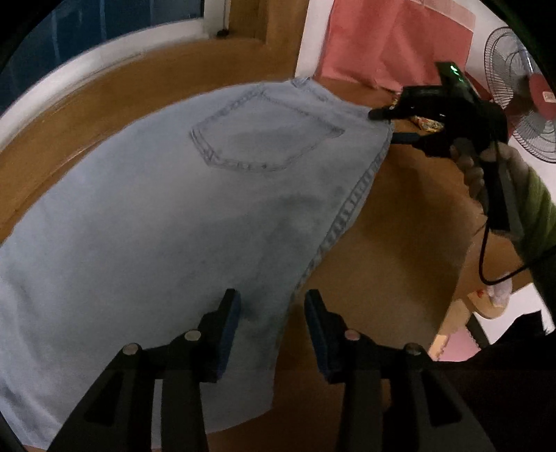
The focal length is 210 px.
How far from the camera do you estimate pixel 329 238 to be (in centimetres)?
15.2

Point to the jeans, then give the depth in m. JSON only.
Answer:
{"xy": [167, 223], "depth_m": 0.144}

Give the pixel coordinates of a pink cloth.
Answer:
(393, 38)

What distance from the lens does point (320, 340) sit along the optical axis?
80mm

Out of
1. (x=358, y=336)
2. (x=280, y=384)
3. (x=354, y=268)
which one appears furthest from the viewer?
(x=354, y=268)

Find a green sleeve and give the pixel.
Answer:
(539,209)

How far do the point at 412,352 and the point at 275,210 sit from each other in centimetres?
12.6

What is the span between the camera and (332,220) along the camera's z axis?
15.9cm

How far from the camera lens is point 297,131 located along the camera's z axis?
203 millimetres

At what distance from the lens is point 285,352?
0.377ft

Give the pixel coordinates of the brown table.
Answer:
[400, 243]

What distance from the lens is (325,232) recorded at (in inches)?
6.01

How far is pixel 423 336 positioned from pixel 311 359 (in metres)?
0.092

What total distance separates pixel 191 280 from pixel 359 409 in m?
0.117

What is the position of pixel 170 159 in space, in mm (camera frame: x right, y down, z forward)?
(-96, -70, 173)

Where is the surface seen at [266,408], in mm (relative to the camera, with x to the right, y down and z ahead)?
(-4, 103, 96)

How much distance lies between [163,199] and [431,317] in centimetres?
23.7

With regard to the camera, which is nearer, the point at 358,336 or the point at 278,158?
the point at 358,336

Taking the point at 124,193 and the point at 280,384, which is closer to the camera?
the point at 280,384

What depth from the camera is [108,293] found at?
0.113 meters

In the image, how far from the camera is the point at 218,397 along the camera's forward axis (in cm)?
9.5

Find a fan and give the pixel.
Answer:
(528, 94)
